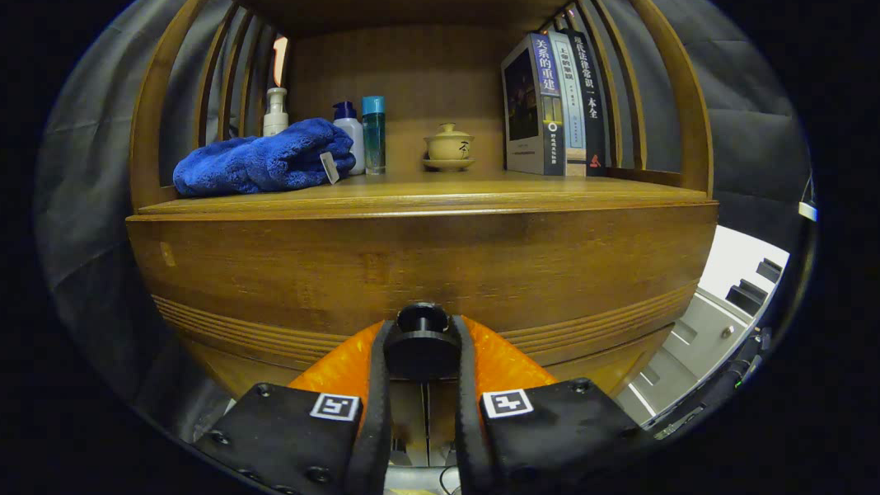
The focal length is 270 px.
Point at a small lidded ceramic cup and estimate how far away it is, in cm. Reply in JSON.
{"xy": [449, 147], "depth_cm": 41.6}
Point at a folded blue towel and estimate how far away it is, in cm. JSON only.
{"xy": [264, 158], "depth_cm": 18.4}
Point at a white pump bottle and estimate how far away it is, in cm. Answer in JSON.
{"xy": [275, 111], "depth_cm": 38.1}
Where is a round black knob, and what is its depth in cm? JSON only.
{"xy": [422, 340], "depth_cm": 11.6}
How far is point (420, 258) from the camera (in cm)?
15.3
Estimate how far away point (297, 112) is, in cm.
47.7
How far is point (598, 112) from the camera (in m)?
0.301
